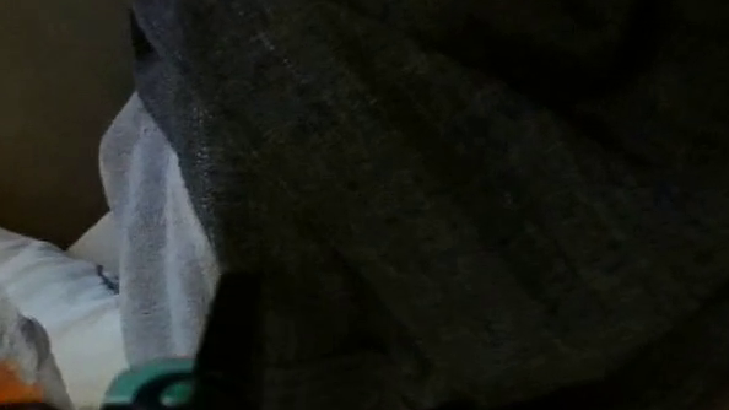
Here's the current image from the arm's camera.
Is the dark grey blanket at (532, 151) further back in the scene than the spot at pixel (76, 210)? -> No
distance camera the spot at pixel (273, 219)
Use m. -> 0.584 m
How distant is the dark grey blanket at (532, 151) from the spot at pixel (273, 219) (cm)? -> 17.0 cm
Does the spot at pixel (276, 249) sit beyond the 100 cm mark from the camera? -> No
